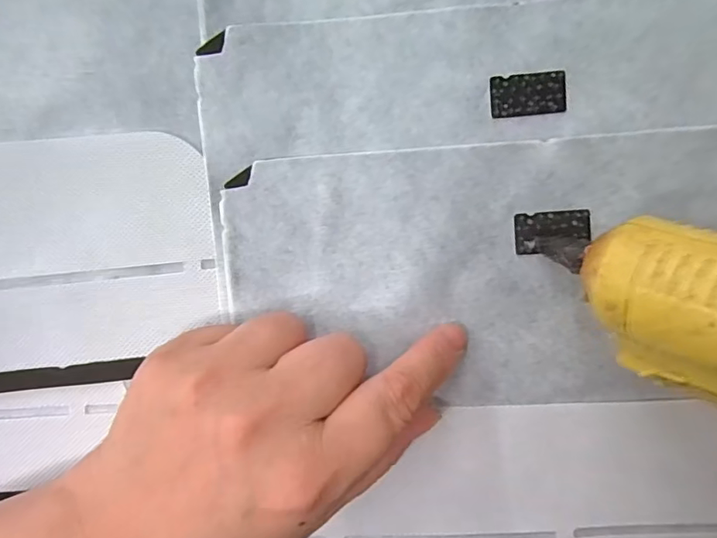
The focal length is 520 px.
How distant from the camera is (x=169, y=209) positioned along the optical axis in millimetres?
197

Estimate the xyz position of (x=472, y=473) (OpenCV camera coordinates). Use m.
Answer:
(0.044, 0.082, 0.223)

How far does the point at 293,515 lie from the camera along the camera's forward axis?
0.521ft

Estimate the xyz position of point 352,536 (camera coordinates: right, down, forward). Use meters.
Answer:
(-0.004, 0.110, 0.224)

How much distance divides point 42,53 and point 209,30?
64 mm

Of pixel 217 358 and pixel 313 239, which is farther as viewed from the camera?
pixel 313 239

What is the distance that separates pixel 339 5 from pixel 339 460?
16.6 centimetres

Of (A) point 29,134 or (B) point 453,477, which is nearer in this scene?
(A) point 29,134

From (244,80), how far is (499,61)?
0.100 metres

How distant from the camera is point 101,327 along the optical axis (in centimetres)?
19.8

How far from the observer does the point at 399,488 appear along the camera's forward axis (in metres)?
0.222

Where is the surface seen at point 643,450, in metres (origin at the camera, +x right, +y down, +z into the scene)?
(0.110, 0.070, 0.225)

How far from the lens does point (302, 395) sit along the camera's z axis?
0.551 ft

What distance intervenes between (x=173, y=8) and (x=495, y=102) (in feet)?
0.426

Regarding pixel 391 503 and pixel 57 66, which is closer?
pixel 57 66

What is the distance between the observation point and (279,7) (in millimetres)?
195

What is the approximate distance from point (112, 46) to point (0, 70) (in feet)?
0.141

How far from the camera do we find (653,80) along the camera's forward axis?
0.693 ft

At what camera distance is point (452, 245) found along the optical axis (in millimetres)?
211

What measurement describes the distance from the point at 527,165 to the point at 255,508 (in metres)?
0.157

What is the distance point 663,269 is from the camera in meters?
0.163
